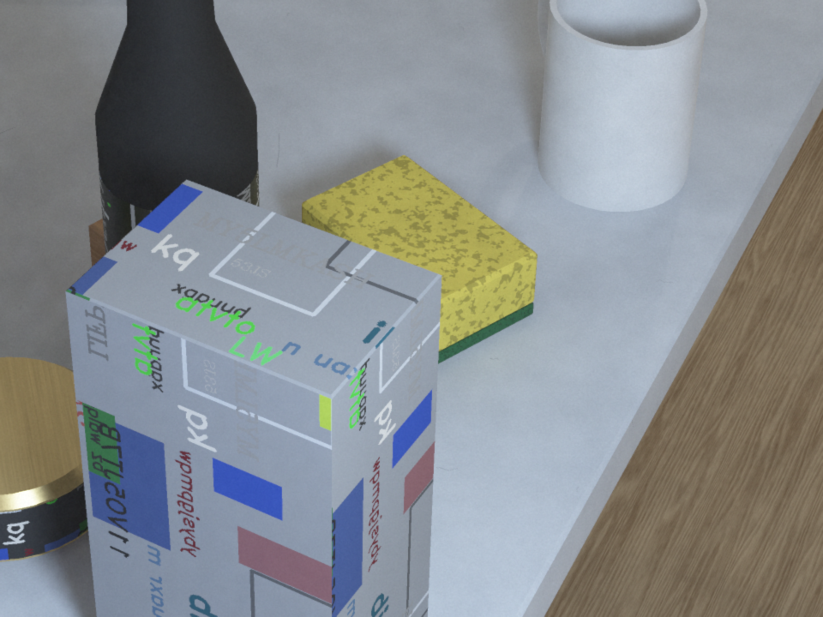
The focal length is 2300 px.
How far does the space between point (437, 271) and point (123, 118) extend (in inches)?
6.87

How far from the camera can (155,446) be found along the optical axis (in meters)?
0.745

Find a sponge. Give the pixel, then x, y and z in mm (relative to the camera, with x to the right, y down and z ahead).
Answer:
(435, 242), at (10, -28, 967)

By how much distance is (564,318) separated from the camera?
984 millimetres

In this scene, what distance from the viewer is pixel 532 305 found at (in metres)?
0.982

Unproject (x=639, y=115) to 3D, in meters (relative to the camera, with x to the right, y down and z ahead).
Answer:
(0.100, -0.085, 1.007)

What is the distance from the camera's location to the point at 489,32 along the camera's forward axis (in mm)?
1151

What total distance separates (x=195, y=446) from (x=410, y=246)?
9.84 inches

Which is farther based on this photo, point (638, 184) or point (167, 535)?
point (638, 184)

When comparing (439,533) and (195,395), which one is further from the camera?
(439,533)

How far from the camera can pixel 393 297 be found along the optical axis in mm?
723

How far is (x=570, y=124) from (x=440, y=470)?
19.2 cm

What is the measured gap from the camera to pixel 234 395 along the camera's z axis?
710 mm

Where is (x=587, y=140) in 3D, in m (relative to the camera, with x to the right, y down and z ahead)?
(0.078, -0.074, 1.021)

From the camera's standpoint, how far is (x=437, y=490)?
2.961 ft

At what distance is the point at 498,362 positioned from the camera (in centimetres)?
96.1

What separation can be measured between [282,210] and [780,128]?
0.244m

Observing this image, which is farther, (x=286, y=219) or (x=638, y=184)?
(x=638, y=184)
